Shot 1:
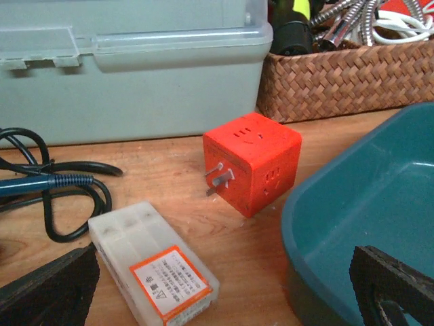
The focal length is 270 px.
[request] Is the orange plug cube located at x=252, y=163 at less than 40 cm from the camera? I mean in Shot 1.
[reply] yes
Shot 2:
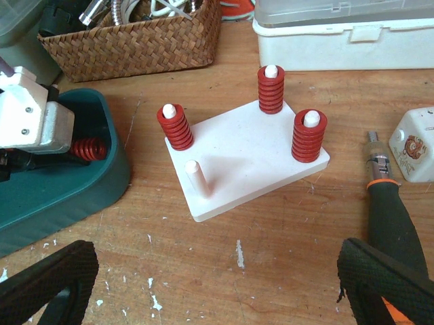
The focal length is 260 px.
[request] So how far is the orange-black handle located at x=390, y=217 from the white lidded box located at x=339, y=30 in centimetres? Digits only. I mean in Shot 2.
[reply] 22.4
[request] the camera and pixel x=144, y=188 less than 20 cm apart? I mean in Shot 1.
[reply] no
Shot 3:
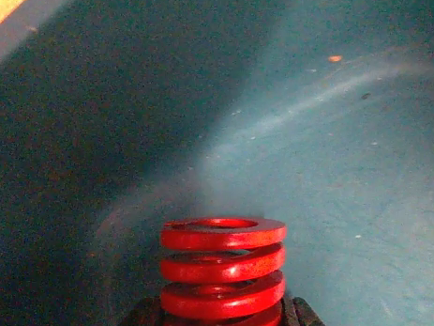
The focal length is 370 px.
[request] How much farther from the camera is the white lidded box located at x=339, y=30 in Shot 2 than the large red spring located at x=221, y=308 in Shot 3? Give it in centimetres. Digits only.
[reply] 24.0
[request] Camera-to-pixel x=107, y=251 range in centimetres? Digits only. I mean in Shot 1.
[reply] 17.2
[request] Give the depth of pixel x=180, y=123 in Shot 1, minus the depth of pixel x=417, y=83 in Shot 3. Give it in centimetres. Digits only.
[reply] 21.4
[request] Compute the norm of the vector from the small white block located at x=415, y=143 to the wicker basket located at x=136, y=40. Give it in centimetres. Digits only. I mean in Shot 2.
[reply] 36.5
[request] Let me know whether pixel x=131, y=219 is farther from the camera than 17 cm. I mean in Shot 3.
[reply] no
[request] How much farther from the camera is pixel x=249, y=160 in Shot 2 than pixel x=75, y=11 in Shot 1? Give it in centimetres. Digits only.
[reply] 6.8
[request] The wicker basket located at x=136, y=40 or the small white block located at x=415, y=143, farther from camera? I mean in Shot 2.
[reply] wicker basket
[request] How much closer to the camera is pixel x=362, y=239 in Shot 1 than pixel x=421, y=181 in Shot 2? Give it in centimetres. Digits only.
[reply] 5.8
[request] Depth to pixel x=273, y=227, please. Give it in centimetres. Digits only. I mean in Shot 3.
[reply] 8.5
